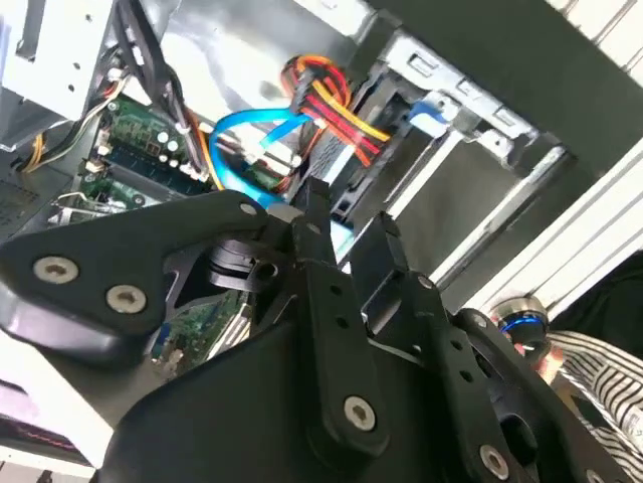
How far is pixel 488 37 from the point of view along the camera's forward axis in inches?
5.93

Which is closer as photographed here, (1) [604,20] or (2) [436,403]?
(2) [436,403]

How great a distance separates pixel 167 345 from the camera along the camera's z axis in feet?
1.464

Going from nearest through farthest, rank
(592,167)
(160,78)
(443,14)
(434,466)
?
(434,466)
(443,14)
(592,167)
(160,78)

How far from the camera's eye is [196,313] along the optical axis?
1.456 feet

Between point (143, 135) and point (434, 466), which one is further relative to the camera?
point (143, 135)

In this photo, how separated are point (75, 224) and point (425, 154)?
0.164 meters

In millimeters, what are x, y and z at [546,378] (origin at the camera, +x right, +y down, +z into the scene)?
(276, 169, 481)

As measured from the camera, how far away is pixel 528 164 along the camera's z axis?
0.612ft

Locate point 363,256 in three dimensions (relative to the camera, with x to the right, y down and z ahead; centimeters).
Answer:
(1.6, 0.6, 14.4)

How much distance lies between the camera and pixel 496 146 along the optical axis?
19.2 centimetres

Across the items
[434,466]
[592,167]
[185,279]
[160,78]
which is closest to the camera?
[434,466]

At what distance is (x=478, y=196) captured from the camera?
0.248 metres

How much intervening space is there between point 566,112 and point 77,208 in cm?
35.6

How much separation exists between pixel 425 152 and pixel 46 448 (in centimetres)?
36.2

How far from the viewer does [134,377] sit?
66mm

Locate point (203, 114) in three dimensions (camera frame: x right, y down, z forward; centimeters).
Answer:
(-9.9, -10.7, 33.8)

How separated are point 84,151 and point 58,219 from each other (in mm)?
63

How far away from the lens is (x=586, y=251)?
0.435 m

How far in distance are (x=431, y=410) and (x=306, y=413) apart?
1.12 inches

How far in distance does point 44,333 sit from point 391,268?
0.297ft

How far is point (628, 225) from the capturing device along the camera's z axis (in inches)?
16.46
